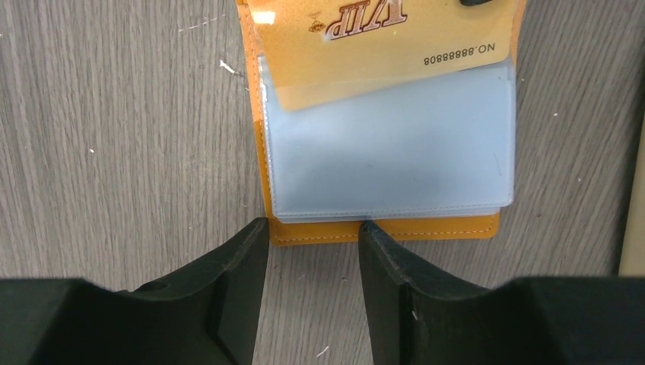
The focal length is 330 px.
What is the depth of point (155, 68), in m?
0.132
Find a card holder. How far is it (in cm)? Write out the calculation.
Pixel: (397, 152)
Opposite edges: (266, 139), (514, 139)
Span in pixels = 514 - 266 = 248 px
Actual span ≈ 9.5 cm
Distance from the camera = focal length * actual span / span in pixels = 330 * 9.5 / 248 = 12.6 cm
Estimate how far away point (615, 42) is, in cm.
12.5
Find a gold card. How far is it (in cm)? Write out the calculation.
Pixel: (347, 47)
Opposite edges: (265, 55), (508, 55)
Span in pixels = 508 - 265 = 243 px
Actual span ≈ 8.5 cm
Distance from the camera = focal length * actual span / span in pixels = 330 * 8.5 / 243 = 11.5 cm
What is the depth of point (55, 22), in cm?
12.7
